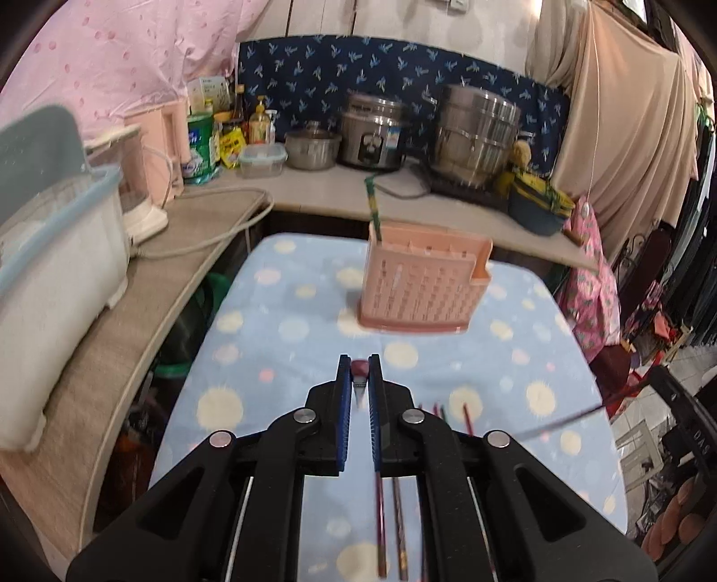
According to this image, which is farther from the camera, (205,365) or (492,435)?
(205,365)

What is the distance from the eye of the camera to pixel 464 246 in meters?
0.396

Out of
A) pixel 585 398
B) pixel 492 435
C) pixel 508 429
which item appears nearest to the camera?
pixel 492 435

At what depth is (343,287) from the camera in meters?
0.481

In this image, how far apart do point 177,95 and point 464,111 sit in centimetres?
91.3

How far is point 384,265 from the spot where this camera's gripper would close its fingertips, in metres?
0.228

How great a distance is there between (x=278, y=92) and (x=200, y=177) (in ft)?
1.943

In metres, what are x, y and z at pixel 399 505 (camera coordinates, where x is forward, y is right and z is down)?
(0.228, 0.044, 0.232)

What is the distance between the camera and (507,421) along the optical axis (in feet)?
1.023

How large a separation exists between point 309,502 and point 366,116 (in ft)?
3.060

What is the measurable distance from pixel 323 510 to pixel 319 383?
0.537 ft

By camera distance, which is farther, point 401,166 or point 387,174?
point 401,166

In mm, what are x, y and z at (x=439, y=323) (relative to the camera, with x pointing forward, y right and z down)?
(416, 125, 52)

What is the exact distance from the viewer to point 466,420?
12.34 inches

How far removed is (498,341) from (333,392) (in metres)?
0.418

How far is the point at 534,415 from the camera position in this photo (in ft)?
1.040

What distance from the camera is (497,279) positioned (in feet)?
1.856

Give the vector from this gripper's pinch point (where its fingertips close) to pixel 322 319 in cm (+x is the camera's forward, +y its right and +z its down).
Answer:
(28.8, -5.7, 1.0)

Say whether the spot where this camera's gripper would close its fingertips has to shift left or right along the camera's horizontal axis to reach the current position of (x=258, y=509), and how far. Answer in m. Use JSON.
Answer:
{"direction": "left", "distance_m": 0.020}

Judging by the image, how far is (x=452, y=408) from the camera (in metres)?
0.326

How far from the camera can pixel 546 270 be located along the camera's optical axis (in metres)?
0.853

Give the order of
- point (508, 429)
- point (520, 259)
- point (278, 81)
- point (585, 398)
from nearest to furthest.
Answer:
point (508, 429) → point (585, 398) → point (520, 259) → point (278, 81)

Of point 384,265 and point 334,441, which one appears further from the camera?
point 384,265

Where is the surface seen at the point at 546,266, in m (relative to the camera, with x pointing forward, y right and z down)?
(0.836, 0.685, -0.087)

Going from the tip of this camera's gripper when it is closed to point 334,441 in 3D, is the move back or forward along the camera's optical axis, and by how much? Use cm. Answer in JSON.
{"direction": "back", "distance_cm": 6.3}

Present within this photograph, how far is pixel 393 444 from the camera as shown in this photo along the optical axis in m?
0.067

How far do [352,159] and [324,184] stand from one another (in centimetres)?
17.8
